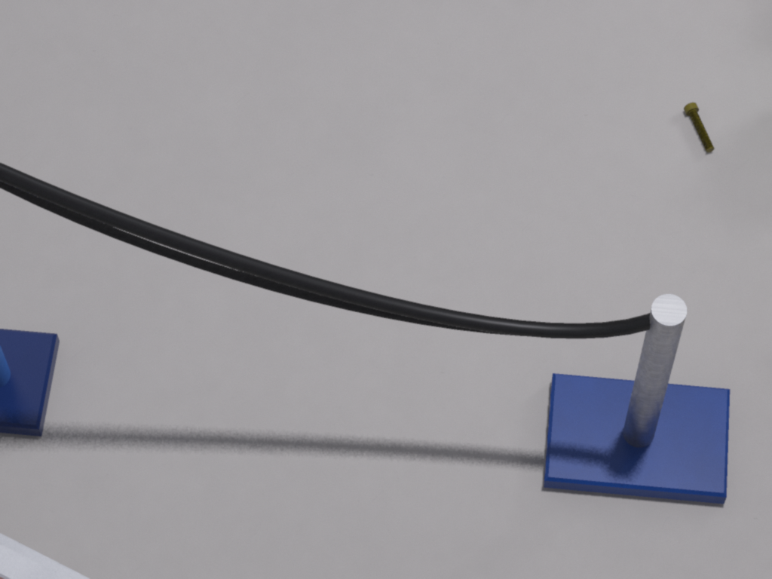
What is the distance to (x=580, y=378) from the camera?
52.81 inches

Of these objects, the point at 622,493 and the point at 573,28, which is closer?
the point at 622,493

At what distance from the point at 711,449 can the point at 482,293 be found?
7.05 inches

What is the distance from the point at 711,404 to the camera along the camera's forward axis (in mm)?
1333

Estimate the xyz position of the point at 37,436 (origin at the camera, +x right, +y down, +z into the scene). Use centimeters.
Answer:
(-21.6, 9.1, 134.1)

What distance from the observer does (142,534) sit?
131.3 cm

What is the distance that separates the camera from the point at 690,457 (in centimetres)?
131.7

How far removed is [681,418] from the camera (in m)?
1.33

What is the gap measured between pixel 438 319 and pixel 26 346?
296 millimetres

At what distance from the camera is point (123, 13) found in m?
1.49

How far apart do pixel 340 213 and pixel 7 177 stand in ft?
1.14

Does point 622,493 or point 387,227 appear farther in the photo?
point 387,227

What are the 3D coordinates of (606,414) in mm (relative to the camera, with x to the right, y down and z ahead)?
(136, 77, 1330)

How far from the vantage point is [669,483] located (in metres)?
1.31

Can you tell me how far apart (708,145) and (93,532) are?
474 mm

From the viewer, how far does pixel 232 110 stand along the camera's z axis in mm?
1449

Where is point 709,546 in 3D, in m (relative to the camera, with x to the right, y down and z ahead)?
(0.196, 0.155, 1.307)

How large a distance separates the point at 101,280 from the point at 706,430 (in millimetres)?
397

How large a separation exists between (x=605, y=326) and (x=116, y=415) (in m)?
0.33

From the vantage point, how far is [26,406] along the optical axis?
52.58 inches
